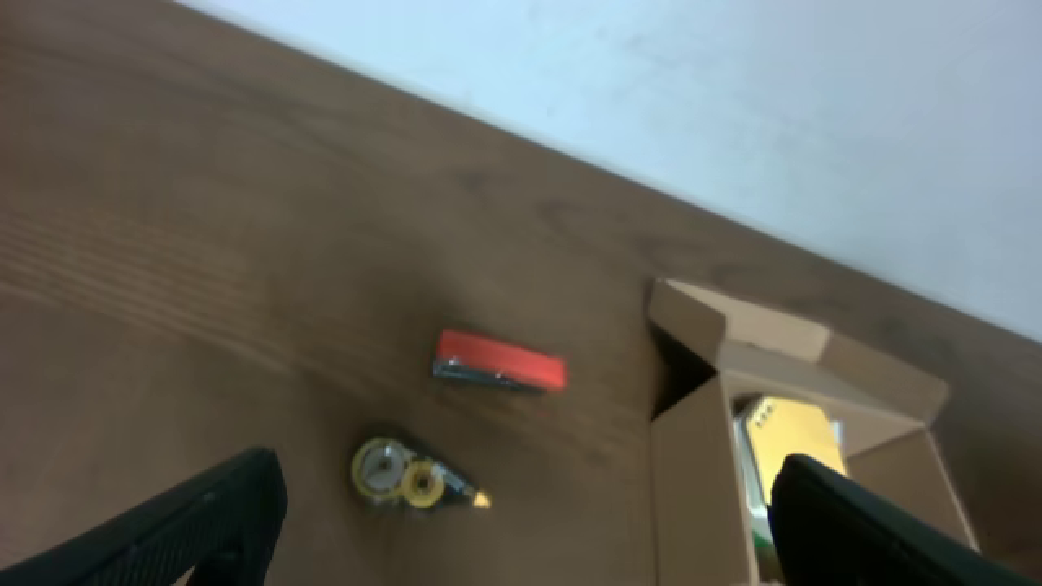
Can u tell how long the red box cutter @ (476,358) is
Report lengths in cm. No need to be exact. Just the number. 10
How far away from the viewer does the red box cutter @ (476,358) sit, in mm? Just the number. 386
